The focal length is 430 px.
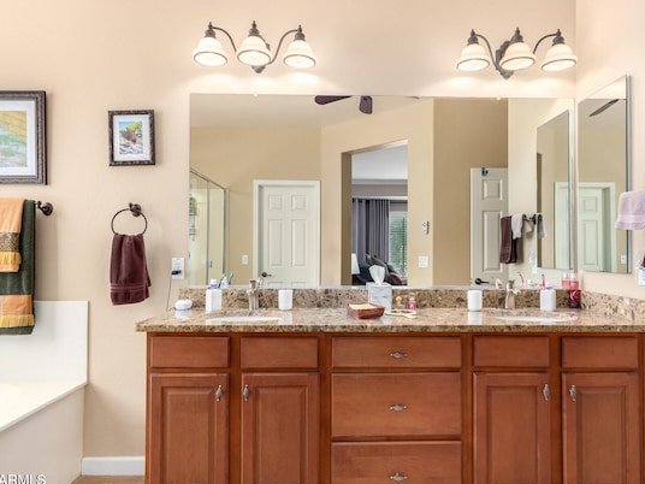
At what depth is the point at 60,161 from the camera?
2546 mm

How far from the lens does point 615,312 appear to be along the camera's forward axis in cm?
212

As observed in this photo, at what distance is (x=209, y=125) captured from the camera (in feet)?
8.38

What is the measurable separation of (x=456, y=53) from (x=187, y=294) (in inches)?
83.9

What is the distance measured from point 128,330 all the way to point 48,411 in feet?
1.72

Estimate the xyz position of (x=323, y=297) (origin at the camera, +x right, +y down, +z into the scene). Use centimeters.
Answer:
(1, 33, 252)

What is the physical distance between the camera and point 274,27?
257cm

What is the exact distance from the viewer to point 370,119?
2.61m

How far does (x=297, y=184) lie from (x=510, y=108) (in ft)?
4.46

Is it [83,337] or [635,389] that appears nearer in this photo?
[635,389]

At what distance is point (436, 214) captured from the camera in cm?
258

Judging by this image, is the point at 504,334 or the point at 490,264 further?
the point at 490,264

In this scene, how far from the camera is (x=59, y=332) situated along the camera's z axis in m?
2.53

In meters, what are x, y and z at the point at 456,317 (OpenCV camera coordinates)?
(0.68, 0.38, 2.14)

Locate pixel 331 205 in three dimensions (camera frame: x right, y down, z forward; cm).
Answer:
(6, -22, 262)

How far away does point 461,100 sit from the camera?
2.56 metres

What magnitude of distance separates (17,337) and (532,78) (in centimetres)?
335

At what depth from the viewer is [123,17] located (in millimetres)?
2571

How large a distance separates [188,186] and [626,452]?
258 cm

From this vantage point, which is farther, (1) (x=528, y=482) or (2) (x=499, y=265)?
(2) (x=499, y=265)

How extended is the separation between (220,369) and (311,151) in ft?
4.45
